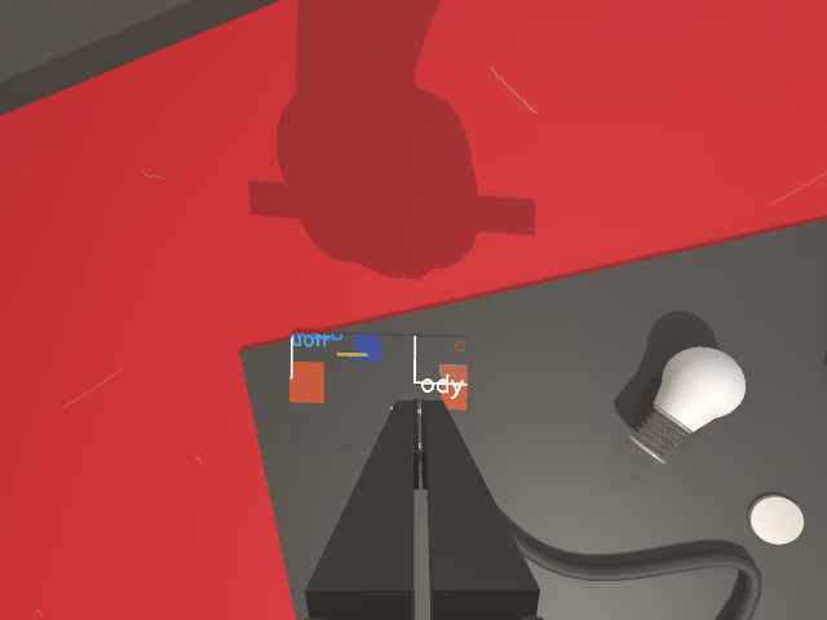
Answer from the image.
The gripper, to aim squarely at the coin, must move in the image down.
In the gripper frame, the vertical correction needed to align with the spot at pixel (667, 178) is 6.0 cm up.
Of the bulb and the card, the fingertips are closer to the card.
Projected onto the approach axis, the distance from the fingertips to the coin comes to 2.0 cm.
The spot at pixel (246, 373) sits 11.9 cm from the gripper's fingertips.
With respect to the gripper tips, the lateral displacement of the coin is 14.9 cm right.
The side-to-side move that centers the gripper on the spot at pixel (667, 178) is 10.8 cm right.
